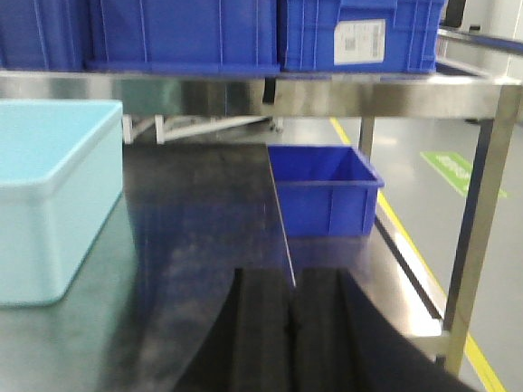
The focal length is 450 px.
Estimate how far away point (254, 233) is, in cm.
44.7
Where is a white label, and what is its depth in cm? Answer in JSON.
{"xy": [359, 40], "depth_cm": 82.6}
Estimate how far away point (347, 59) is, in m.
0.837
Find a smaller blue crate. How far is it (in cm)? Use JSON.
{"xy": [326, 192], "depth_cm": 117.2}
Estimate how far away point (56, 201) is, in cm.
32.2
